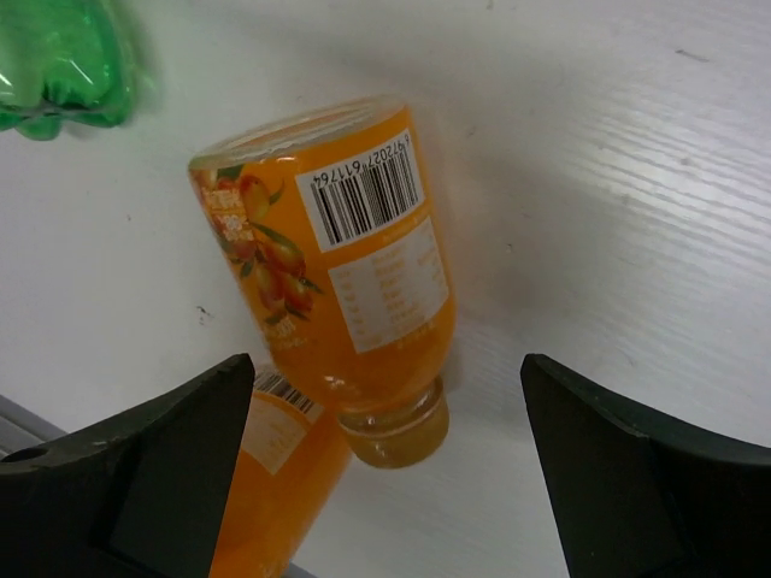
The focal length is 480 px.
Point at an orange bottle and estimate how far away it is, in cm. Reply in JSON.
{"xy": [317, 204], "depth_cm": 10.9}
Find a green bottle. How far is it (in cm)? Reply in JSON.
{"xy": [65, 51], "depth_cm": 15.5}
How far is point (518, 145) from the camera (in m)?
0.156
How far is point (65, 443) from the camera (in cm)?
8.3
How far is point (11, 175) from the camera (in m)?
0.225
